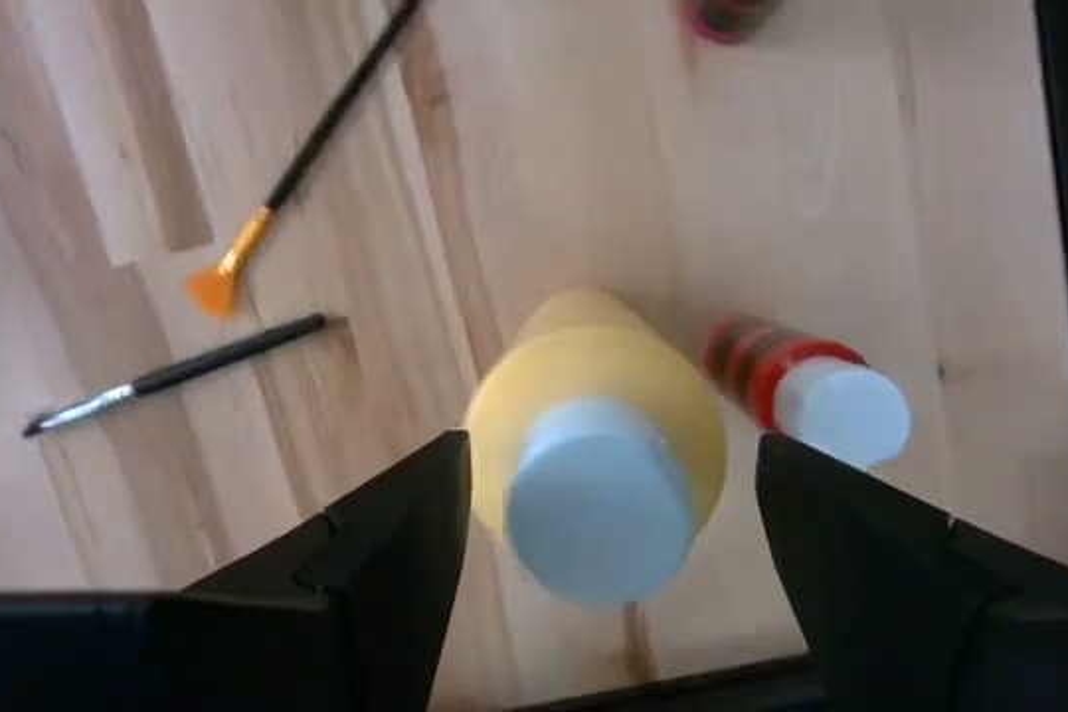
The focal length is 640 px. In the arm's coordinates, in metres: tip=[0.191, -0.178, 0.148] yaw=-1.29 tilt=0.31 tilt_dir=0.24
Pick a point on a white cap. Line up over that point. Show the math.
White cap: at (598, 503)
Going straight down, the gripper lands at: (613, 474)
Offset right in the picture ≈ -0.003 m
Offset up in the picture ≈ -0.001 m
Picture right, in the arm's axes = (cos(yaw), sin(yaw)) = (cos(-1.29), sin(-1.29)) = (0.277, -0.961)
Picture up, in the arm's axes = (-sin(yaw), cos(yaw)) = (0.961, 0.277)
Move = offset right × picture right + offset up × picture up = -0.003 × (0.277, -0.961) + (-0.001) × (0.961, 0.277) = (-0.002, 0.003) m
New position = tip + move = (0.191, -0.178) + (-0.002, 0.003) = (0.189, -0.175) m
Length of the move = √((-0.002)² + 0.003²) = 0.004 m
Lined up before moving (within 0.02 m)? 0.004 < 0.02, so yes
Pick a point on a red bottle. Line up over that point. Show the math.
Red bottle: at (800, 386)
Going straight down, the gripper lands at: (613, 474)
Offset right in the picture ≈ 0.053 m
Offset up in the picture ≈ 0.011 m
Picture right, in the arm's axes = (cos(yaw), sin(yaw)) = (cos(-1.29), sin(-1.29)) = (0.277, -0.961)
Picture up, in the arm's axes = (-sin(yaw), cos(yaw)) = (0.961, 0.277)
Move = offset right × picture right + offset up × picture up = 0.053 × (0.277, -0.961) + 0.011 × (0.961, 0.277) = (0.025, -0.048) m
New position = tip + move = (0.191, -0.178) + (0.025, -0.048) = (0.216, -0.226) m
Length of the move = √(0.025² + (-0.048)²) = 0.054 m
Lined up before moving (within 0.02 m)? 0.054 ≥ 0.02, so no
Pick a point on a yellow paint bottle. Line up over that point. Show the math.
Yellow paint bottle: at (590, 396)
Going straight down, the gripper lands at: (613, 474)
Offset right in the picture ≈ -0.004 m
Offset up in the picture ≈ 0.013 m
Picture right, in the arm's axes = (cos(yaw), sin(yaw)) = (cos(-1.29), sin(-1.29)) = (0.277, -0.961)
Picture up, in the arm's axes = (-sin(yaw), cos(yaw)) = (0.961, 0.277)
Move = offset right × picture right + offset up × picture up = -0.004 × (0.277, -0.961) + 0.013 × (0.961, 0.277) = (0.011, 0.007) m
New position = tip + move = (0.191, -0.178) + (0.011, 0.007) = (0.202, -0.171) m
Length of the move = √(0.011² + 0.007²) = 0.013 m
Lined up before moving (within 0.02 m)? 0.013 < 0.02, so yes
